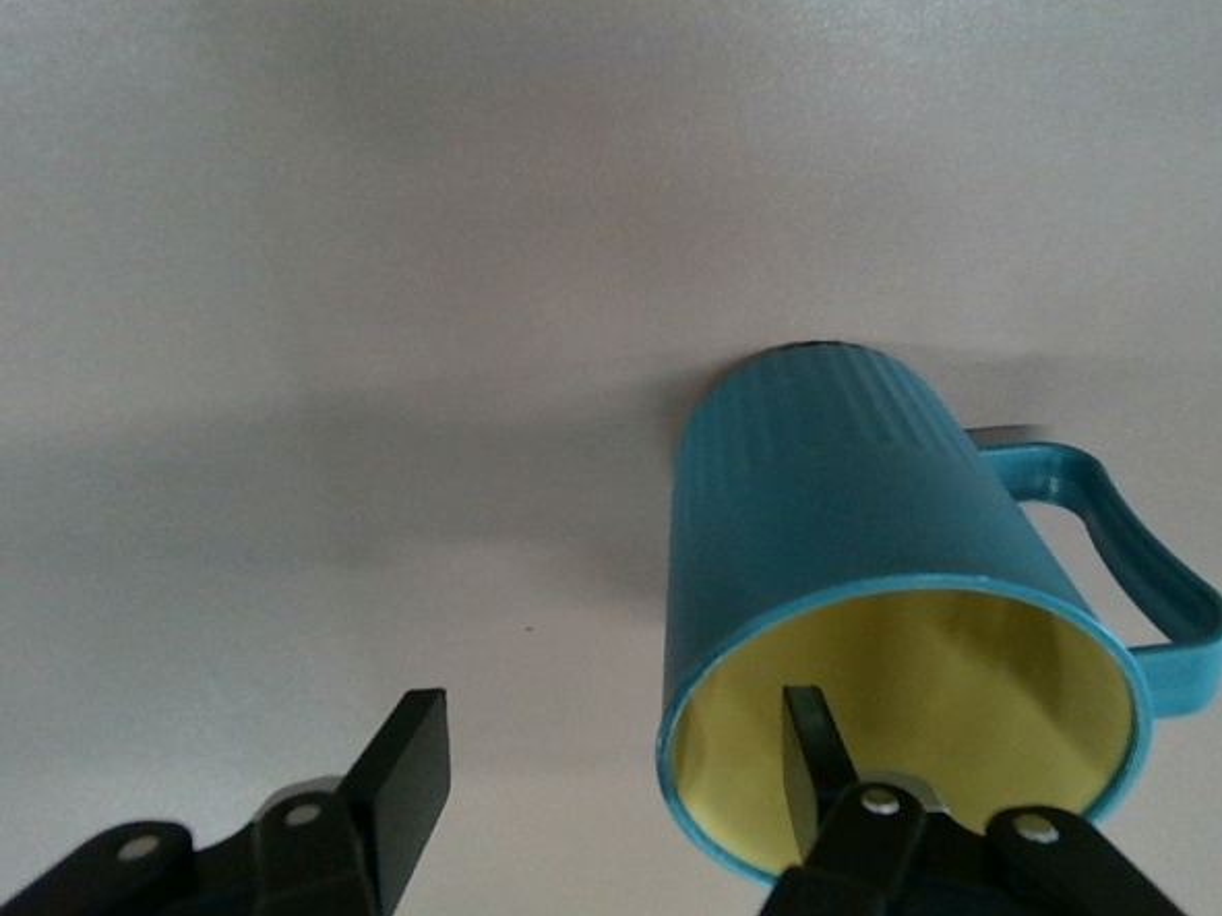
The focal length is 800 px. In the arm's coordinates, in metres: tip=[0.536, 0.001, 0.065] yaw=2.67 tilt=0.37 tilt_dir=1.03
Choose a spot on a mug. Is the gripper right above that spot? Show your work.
Mug: pixel (861, 557)
Where the gripper would land: (632, 519)
Offset right in the image: about 0.041 m
Offset up in the image: about 0.054 m (measured in the arm's xy plane; from this camera angle, the point appears below the landing spot)
Image right, in the arm's axes = (cos(yaw), sin(yaw)) = (cos(2.67), sin(2.67)) = (-0.891, 0.454)
Image up, in the arm's axes = (-sin(yaw), cos(yaw)) = (-0.454, -0.891)
Move = offset right * image right + offset up * image up = 0.041 * (-0.891, 0.454) + 0.054 * (-0.454, -0.891) = (-0.061, -0.029) m
Target = tip + move = (0.536, 0.001) + (-0.061, -0.029) = (0.475, -0.028) m
Distance to move = sqrt((-0.061)^2 + (-0.029)^2) = 0.068 m
Lined up (within 0.02 m)? 0.068 >= 0.02, so no
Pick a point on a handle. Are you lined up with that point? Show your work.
Handle: pixel (1183, 670)
Where the gripper would land: (632, 519)
Offset right in the image: about 0.104 m
Offset up in the image: about 0.023 m (measured in the arm's xy plane; from this camera angle, the point appears below the landing spot)
Image right, in the arm's axes = (cos(yaw), sin(yaw)) = (cos(2.67), sin(2.67)) = (-0.891, 0.454)
Image up, in the arm's axes = (-sin(yaw), cos(yaw)) = (-0.454, -0.891)
Move = offset right * image right + offset up * image up = 0.104 * (-0.891, 0.454) + 0.023 * (-0.454, -0.891) = (-0.103, 0.027) m
Target = tip + move = (0.536, 0.001) + (-0.103, 0.027) = (0.433, 0.028) m
Distance to move = sqrt((-0.103)^2 + 0.027^2) = 0.106 m
Lined up (within 0.02 m)? 0.106 >= 0.02, so no
